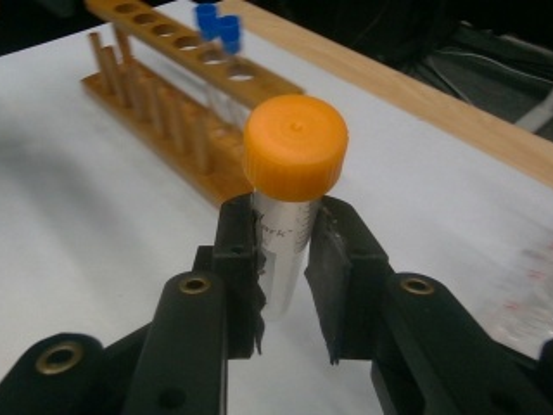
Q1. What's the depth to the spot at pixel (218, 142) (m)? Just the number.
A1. 0.318

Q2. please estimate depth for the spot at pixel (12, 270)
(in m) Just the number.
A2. 0.242

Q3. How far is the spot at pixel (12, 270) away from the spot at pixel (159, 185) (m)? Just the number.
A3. 0.120

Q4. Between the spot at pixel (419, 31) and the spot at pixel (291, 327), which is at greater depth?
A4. spot at pixel (419, 31)

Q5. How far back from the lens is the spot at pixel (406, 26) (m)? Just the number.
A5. 1.508

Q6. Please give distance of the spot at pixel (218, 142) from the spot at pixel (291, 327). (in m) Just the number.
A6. 0.166

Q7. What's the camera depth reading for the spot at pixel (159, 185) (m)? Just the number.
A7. 0.302

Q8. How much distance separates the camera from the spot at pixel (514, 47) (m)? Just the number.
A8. 1.851

